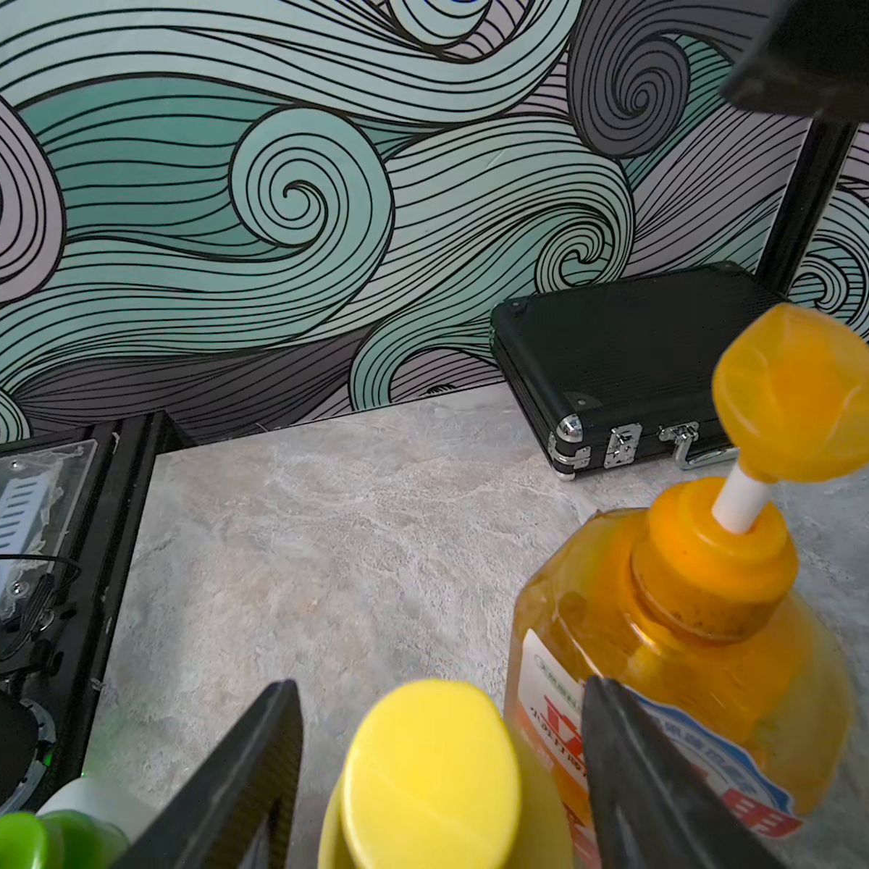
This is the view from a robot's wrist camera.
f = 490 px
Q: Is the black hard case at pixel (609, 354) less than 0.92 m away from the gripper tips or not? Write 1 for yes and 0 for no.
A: 1
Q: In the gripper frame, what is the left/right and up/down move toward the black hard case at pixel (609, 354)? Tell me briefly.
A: You'd move 0.161 m right and 0.056 m down.
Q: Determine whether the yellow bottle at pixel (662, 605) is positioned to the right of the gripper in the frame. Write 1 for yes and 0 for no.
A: 1
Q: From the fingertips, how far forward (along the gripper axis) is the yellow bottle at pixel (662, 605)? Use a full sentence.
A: The fingertips would draw even with the yellow bottle at pixel (662, 605) after a forward move of 0.030 m.
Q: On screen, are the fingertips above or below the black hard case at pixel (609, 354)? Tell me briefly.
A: In the picture, the fingertips are below the black hard case at pixel (609, 354).
